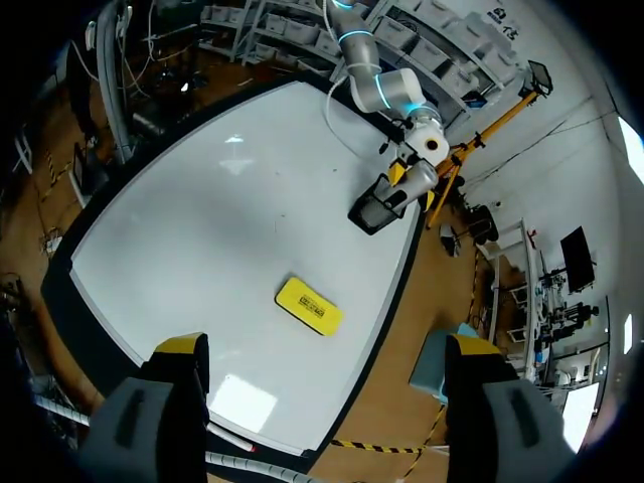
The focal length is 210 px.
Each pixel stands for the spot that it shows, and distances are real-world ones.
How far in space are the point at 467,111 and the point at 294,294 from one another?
6.681ft

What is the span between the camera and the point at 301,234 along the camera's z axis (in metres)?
0.39

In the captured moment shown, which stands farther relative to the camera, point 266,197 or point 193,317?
point 266,197

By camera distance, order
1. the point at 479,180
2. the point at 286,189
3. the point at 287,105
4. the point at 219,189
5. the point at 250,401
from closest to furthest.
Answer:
1. the point at 250,401
2. the point at 219,189
3. the point at 286,189
4. the point at 287,105
5. the point at 479,180

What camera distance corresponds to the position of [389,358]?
48.40 inches

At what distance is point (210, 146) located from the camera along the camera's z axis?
0.38 metres

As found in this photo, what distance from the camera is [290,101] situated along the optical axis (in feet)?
1.74

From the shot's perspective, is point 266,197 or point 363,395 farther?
point 363,395

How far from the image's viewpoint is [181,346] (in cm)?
6.9

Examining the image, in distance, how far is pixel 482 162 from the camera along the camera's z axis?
186.5 centimetres

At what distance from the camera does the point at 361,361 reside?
35.0cm

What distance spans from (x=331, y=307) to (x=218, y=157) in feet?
1.22

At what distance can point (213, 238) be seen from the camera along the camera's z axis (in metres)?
0.32

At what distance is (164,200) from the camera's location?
0.30 m

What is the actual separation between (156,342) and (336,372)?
0.31m

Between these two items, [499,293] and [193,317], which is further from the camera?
[499,293]

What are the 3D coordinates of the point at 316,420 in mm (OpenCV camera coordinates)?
(-19, 302, 277)

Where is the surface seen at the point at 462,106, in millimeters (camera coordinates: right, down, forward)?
(1180, -1226, 1263)

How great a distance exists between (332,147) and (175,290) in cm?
48.6

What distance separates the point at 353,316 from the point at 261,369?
0.628ft

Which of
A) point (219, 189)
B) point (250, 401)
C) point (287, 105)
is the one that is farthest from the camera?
point (287, 105)

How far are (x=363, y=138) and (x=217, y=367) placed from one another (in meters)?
0.68

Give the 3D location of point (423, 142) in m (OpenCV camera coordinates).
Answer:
(0.185, -0.201, 0.345)
